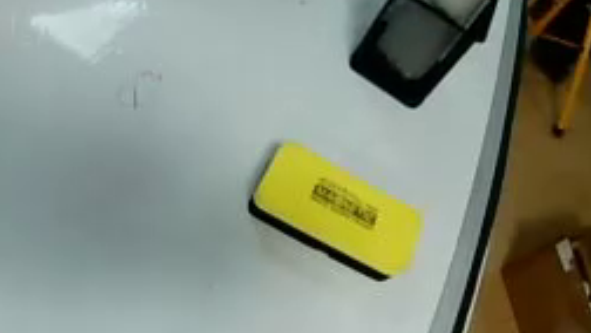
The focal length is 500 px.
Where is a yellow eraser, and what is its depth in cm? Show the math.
Location: (308, 198)
Opposite edges: (266, 174), (411, 255)
Apparent size = √((411 − 266)² + (255 − 174)²) = 166 px
Physical size ≈ 11.0 cm
Depth = focal length × physical size / apparent size = 500 × 11.0 / 166 = 33.1 cm
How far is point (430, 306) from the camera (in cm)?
32.3
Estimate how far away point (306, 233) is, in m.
0.303
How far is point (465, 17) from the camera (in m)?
0.344
